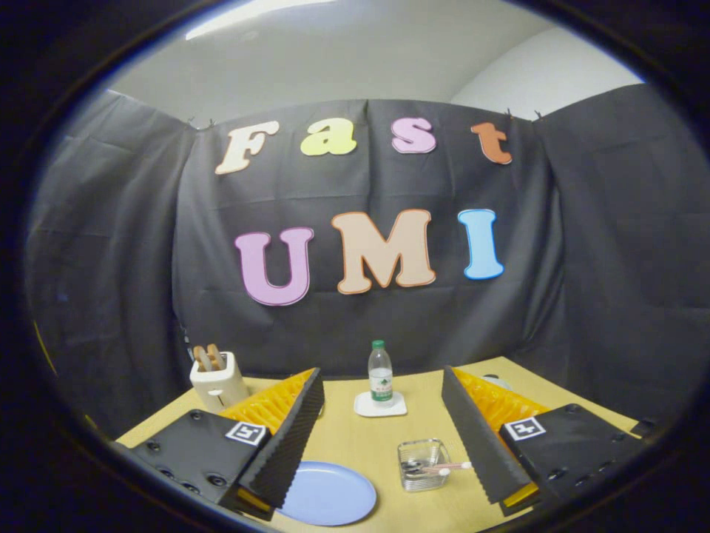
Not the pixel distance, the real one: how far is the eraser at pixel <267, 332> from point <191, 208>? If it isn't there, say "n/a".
n/a
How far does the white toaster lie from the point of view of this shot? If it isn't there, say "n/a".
44.7 cm
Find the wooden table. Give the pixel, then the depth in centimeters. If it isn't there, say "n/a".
<366, 445>, 38.5 cm
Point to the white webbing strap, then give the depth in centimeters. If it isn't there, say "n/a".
n/a
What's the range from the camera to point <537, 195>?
75.3 cm
